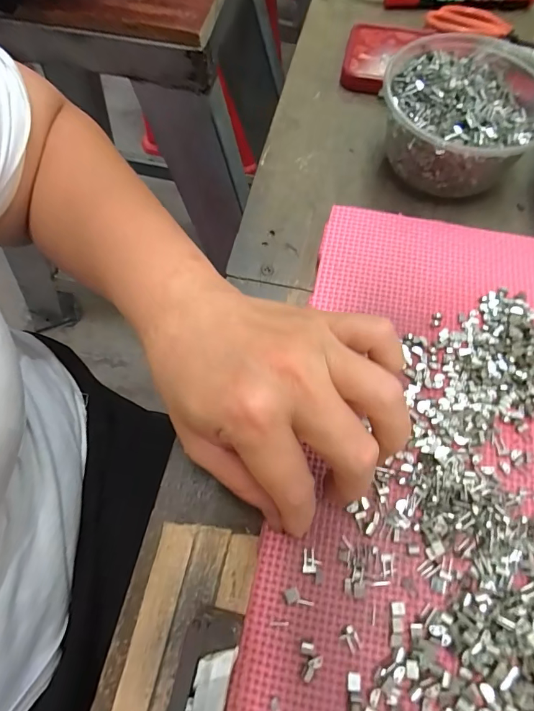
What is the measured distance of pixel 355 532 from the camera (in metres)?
0.204

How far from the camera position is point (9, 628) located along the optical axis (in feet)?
0.809

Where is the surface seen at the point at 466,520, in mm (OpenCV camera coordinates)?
(99, 82, 201)

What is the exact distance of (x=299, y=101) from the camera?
1.145 ft

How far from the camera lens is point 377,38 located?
0.368 metres

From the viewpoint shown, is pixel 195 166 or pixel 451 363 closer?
pixel 451 363

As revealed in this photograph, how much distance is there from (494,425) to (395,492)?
0.067 m

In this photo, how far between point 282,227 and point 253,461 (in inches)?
7.66

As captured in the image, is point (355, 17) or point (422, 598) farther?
point (355, 17)

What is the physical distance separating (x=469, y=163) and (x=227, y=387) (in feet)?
0.734

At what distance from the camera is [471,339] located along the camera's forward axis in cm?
24.3

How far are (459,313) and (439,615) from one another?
16.4cm

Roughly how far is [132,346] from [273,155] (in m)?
0.833

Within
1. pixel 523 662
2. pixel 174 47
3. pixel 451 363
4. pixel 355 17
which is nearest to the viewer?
pixel 523 662

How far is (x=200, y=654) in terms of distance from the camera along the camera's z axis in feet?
0.559

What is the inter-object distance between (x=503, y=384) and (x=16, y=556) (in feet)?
1.002

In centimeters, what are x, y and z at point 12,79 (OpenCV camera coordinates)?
(-14.4, -15.6, 24.1)

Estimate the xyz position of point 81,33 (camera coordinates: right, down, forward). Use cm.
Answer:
(-21.0, -36.6, 48.5)

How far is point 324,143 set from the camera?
0.330 meters

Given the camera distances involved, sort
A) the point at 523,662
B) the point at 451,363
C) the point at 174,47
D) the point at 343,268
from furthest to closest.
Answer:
the point at 174,47 → the point at 343,268 → the point at 451,363 → the point at 523,662

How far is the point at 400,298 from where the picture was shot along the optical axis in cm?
25.9

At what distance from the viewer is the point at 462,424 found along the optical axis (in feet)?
0.729

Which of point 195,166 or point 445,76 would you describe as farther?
point 195,166
